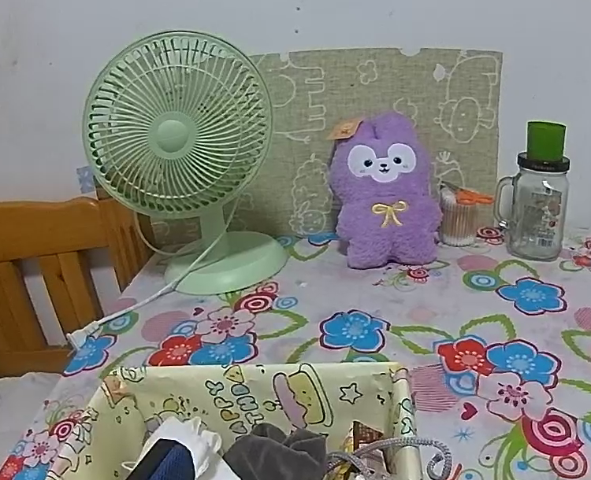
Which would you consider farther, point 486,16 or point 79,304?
point 79,304

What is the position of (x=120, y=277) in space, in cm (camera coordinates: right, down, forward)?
(-29.3, 5.4, 77.3)

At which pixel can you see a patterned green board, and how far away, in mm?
[388,103], 690 mm

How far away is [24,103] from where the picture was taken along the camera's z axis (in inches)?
28.39

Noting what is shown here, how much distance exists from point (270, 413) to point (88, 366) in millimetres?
288

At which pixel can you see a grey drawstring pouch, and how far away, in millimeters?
(281, 477), 223 millimeters

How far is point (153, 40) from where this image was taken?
18.63 inches

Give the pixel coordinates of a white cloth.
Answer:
(198, 457)

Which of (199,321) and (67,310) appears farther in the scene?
(67,310)

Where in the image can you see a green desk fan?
(183, 150)

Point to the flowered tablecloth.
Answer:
[545, 386]

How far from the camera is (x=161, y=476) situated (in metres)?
0.093

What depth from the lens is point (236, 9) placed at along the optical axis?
0.656 meters

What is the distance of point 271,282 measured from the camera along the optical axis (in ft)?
2.040

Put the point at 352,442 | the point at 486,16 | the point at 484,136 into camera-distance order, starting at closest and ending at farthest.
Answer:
the point at 352,442
the point at 486,16
the point at 484,136

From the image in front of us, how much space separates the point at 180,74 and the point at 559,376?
18.90 inches

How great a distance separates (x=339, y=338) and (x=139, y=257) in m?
0.417

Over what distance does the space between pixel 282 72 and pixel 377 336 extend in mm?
418

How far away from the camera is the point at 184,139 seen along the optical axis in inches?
19.63

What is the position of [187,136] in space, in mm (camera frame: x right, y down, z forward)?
(-116, -110, 498)

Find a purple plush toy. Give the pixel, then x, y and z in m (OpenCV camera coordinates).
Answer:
[384,201], at (0.112, -0.050, 0.613)

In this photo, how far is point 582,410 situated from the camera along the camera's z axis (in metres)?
0.329

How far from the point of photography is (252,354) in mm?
474
